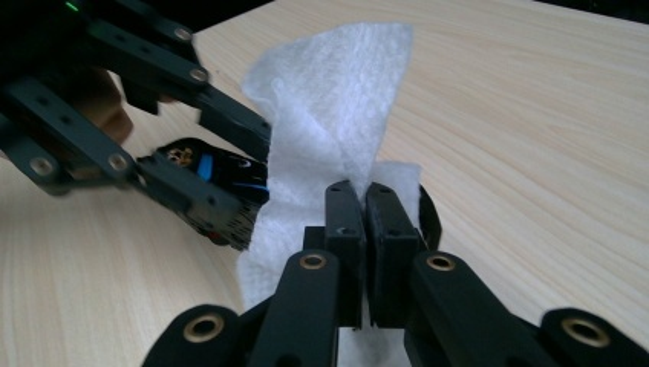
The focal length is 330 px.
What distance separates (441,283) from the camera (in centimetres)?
6.1

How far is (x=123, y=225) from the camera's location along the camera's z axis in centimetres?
22.0

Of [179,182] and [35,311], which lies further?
[35,311]

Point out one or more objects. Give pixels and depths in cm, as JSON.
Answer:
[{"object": "car", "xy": [207, 168], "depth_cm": 15.4}, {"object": "white wipe", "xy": [337, 98], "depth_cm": 12.7}]

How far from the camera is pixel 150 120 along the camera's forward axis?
30.0cm

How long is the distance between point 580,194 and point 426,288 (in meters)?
0.180

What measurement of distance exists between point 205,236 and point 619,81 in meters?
0.315

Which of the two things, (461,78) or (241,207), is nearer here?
(241,207)

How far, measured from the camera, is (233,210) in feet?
0.419

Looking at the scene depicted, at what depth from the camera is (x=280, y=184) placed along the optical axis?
128 millimetres

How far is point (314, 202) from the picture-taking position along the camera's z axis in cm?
12.1

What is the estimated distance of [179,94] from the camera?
0.151m

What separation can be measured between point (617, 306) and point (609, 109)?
15.0 centimetres

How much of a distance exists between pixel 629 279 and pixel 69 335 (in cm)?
28.0

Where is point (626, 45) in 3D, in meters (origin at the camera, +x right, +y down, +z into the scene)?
(0.253, -0.115, 0.277)

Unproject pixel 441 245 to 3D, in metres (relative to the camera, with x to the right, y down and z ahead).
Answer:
(0.063, 0.034, 0.179)

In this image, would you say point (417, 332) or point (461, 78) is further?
point (461, 78)

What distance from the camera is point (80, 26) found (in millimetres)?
132
